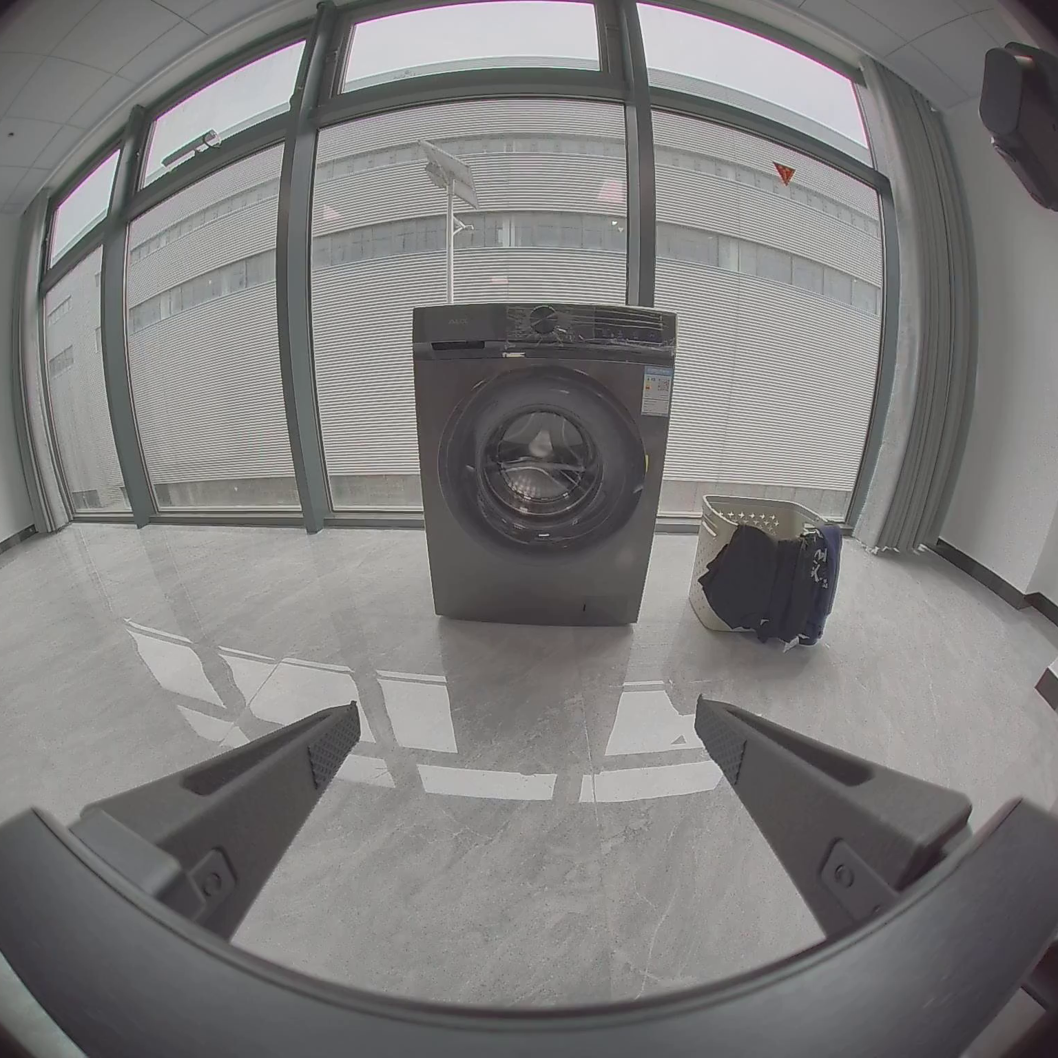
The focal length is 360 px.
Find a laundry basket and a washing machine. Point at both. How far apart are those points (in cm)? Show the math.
Laundry basket: pixel (784, 519), depth: about 102.2 cm
Washing machine: pixel (541, 406), depth: about 75.2 cm
Difference in the image plane: about 86.4 cm
Depth difference = 102.2 - 75.2 = 27.0 cm
Distance = sqrt(difference in the image plane^2 + depth difference^2) = sqrt(86.4^2 + 27.0^2) = 90.5 cm
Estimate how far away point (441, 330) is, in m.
0.706
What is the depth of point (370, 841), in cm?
45.6
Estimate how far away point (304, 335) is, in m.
1.346
